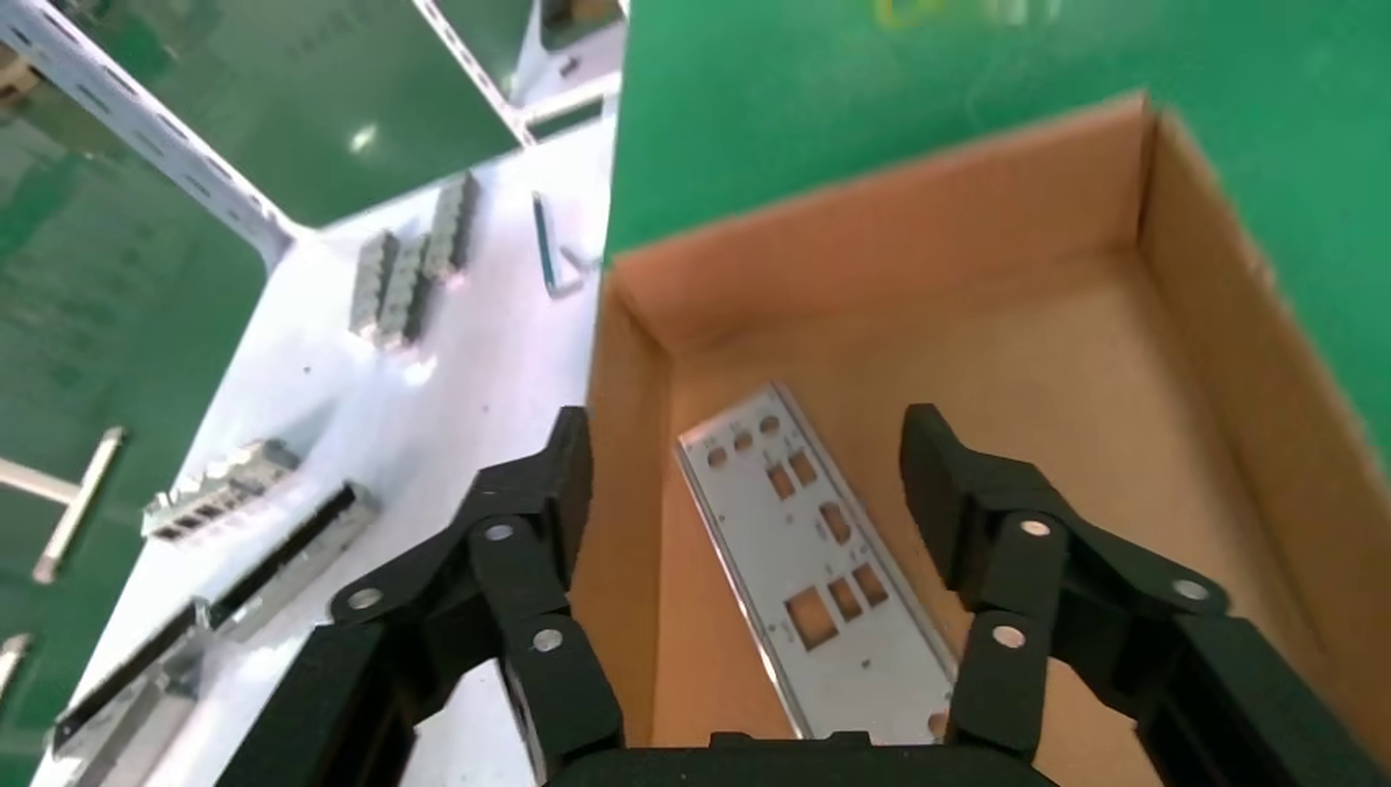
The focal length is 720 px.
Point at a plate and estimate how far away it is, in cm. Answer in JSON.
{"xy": [812, 559], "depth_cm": 22.1}
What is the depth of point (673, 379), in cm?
28.1
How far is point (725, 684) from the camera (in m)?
0.22
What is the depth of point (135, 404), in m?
2.18
